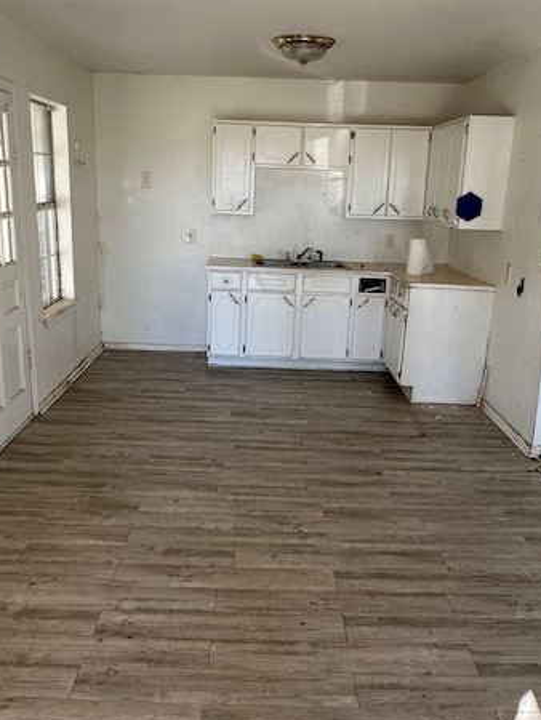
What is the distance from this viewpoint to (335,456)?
395 centimetres

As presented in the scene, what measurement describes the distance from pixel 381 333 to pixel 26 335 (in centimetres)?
299

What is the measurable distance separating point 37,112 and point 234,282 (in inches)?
79.2

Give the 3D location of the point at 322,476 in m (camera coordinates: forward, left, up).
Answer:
(3.68, -0.30, -0.67)

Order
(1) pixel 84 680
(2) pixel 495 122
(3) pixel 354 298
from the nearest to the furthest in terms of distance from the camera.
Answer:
(1) pixel 84 680 → (2) pixel 495 122 → (3) pixel 354 298

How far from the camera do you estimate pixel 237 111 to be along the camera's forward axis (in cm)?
576

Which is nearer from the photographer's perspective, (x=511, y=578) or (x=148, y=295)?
(x=511, y=578)

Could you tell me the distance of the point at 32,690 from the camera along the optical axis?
6.68 feet

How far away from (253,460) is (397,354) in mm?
1796

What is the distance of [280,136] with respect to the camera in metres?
5.52

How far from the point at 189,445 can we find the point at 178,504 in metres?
0.78

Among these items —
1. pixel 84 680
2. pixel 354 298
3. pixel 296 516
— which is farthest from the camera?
pixel 354 298

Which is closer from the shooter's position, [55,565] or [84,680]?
[84,680]

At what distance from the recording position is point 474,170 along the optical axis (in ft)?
15.2

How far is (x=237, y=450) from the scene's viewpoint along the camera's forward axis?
398 centimetres

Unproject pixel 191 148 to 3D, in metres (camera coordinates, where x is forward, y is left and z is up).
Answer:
(5.80, 0.73, 1.95)

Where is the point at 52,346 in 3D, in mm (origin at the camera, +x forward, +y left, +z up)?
(4704, 1643, 101)

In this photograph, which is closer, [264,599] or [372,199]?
[264,599]

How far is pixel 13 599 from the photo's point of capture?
8.12ft

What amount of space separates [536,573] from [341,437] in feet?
5.43

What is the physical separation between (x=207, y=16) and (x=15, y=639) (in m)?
3.33

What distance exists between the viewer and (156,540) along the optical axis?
293 cm

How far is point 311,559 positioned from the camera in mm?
2850
